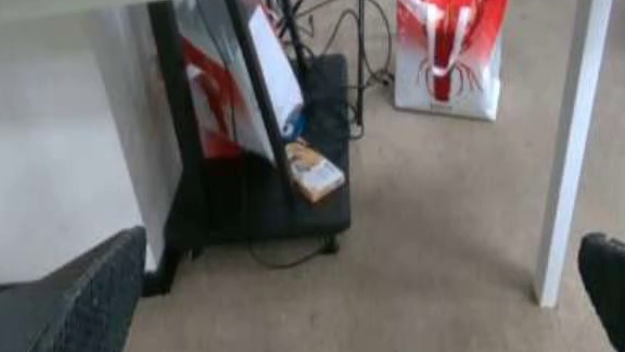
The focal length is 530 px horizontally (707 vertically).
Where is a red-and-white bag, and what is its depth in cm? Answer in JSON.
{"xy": [453, 5], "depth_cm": 133.1}
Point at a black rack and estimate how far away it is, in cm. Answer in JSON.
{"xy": [239, 199], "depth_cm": 119.5}
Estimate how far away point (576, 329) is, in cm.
95.9
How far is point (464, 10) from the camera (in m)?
1.322
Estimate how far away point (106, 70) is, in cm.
92.3
